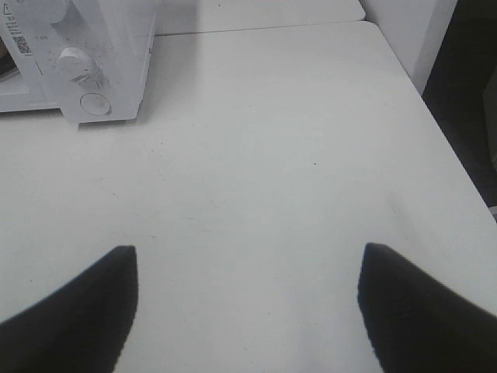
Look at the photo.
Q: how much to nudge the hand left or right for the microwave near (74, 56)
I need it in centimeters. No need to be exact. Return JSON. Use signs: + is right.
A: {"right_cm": -18}
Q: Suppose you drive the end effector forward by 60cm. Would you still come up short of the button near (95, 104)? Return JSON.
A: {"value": false}
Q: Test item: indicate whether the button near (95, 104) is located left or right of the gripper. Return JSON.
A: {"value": "left"}
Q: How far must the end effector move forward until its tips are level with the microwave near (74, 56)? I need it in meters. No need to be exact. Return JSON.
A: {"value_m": 0.35}
